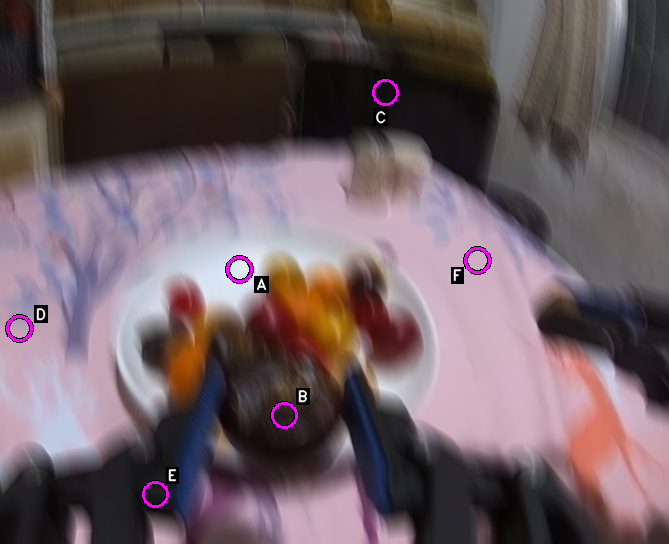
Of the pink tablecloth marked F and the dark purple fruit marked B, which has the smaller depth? dark purple fruit
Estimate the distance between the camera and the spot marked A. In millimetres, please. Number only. 355
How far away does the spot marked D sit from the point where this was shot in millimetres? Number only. 240
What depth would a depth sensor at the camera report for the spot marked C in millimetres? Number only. 1308
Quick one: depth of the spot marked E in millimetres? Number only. 59
